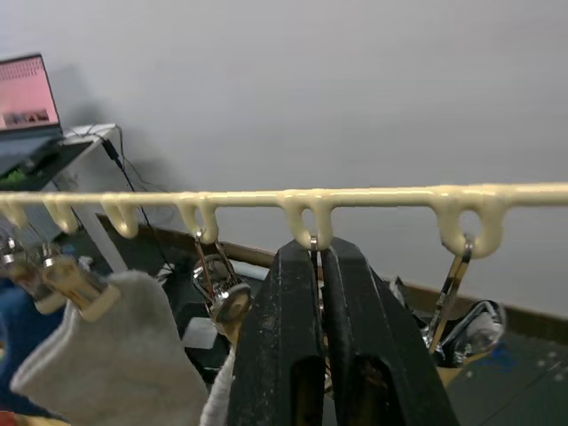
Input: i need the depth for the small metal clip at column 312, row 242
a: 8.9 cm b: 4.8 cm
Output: a
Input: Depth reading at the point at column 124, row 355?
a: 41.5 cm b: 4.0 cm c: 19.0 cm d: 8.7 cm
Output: c
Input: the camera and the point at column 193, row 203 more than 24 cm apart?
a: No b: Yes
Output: a
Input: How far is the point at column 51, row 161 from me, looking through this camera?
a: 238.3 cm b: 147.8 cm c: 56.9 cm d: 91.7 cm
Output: d
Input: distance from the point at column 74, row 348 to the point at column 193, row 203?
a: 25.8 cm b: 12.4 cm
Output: b
